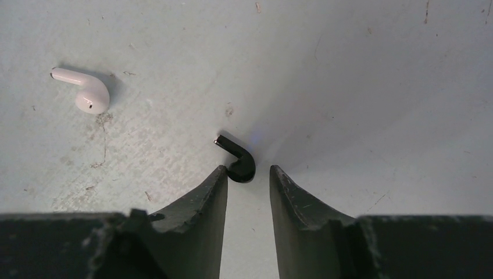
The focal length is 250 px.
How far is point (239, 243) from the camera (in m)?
0.175
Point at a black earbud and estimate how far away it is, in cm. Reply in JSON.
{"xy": [238, 163], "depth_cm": 14.9}
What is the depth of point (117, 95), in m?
0.135
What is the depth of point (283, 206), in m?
0.088
